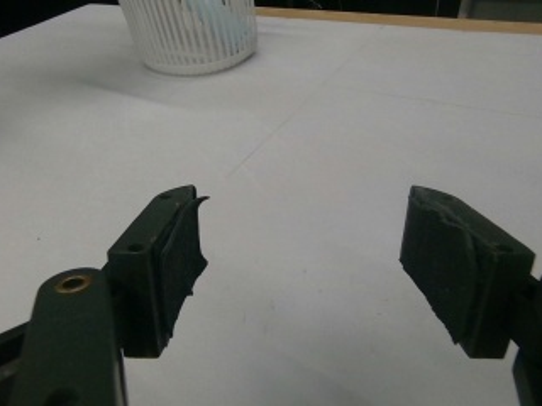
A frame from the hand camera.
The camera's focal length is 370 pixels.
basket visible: yes
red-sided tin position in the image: not visible
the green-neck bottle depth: not in frame
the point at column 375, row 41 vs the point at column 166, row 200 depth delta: 26.7 cm
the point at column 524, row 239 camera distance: 17.1 cm
